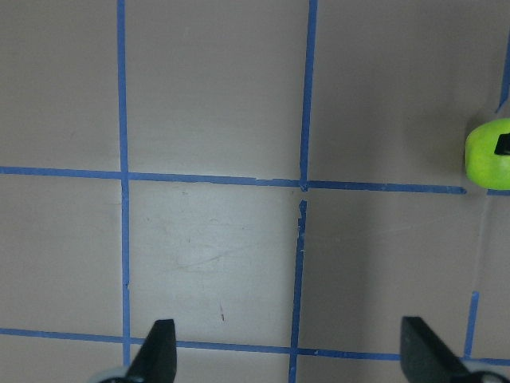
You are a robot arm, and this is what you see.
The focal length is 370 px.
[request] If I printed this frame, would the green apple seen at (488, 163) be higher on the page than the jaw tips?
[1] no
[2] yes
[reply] 2
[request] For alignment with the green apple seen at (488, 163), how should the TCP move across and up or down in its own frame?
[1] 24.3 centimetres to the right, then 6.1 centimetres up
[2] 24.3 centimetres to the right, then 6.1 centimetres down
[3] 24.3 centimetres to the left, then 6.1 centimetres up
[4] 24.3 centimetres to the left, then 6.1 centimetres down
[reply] 1
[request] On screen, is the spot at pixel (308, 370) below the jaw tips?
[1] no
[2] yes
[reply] 2
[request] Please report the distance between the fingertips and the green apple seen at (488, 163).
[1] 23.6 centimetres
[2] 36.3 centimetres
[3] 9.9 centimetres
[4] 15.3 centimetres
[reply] 2
